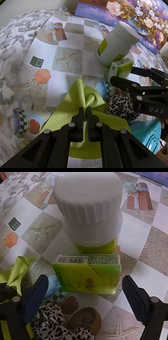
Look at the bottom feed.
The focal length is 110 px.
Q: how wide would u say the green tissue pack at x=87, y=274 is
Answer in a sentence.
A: For the green tissue pack at x=87, y=274, the width is 6.2 cm.
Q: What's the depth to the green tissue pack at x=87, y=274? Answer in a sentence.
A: Along the camera's viewing axis, the green tissue pack at x=87, y=274 is 10.4 cm out.
